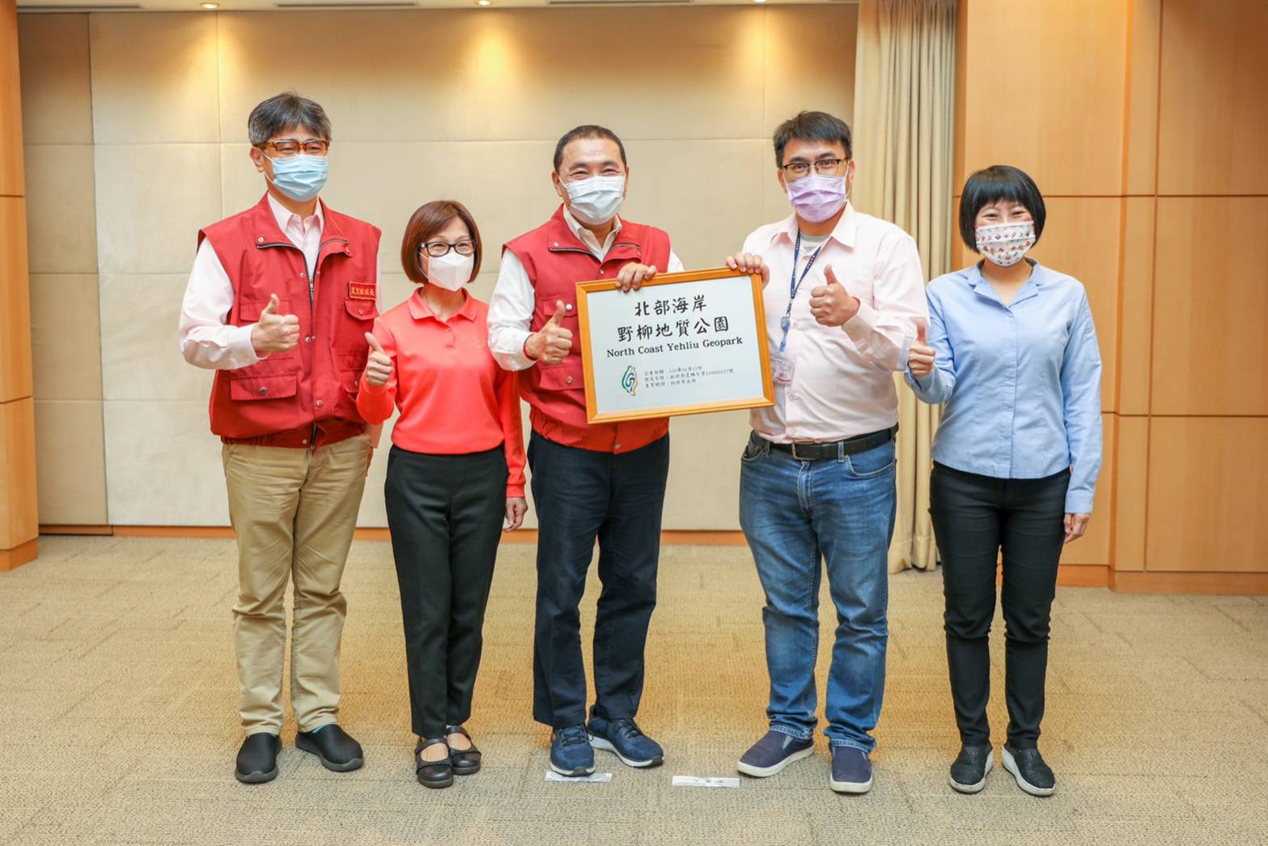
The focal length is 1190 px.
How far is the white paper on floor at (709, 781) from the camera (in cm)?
320.0
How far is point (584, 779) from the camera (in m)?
3.217
